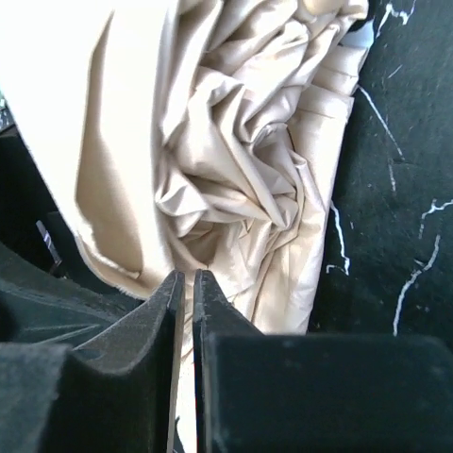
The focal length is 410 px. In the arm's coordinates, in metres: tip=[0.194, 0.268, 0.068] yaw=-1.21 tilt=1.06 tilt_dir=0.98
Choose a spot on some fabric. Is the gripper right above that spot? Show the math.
Fabric: at (179, 98)
Spot straight below the gripper: (247, 267)
Offset right in the picture ≈ 0.014 m, ignoring height (the point only appears left of the landing spot because of the viewpoint)
Offset up in the picture ≈ 0.060 m
Picture right, in the arm's axes = (cos(yaw), sin(yaw)) = (cos(-1.21), sin(-1.21)) = (0.353, -0.936)
Picture up, in the arm's axes = (-sin(yaw), cos(yaw)) = (0.936, 0.353)
Move = offset right * picture right + offset up * picture up = 0.014 * (0.353, -0.936) + 0.060 * (0.936, 0.353) = (0.061, 0.008) m
New position = tip + move = (0.194, 0.268) + (0.061, 0.008) = (0.255, 0.276) m
Distance to move = sqrt(0.061^2 + 0.008^2) = 0.062 m
Lined up (within 0.02 m)? 0.062 >= 0.02, so no
